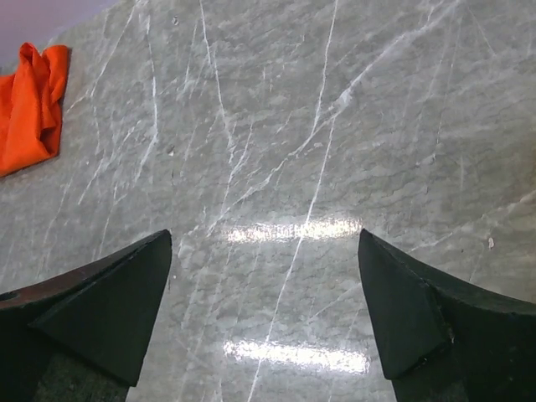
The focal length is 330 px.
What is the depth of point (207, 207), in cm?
39.1
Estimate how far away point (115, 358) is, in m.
0.099
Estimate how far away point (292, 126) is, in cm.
35.5
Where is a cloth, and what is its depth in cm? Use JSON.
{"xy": [32, 91], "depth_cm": 54.3}
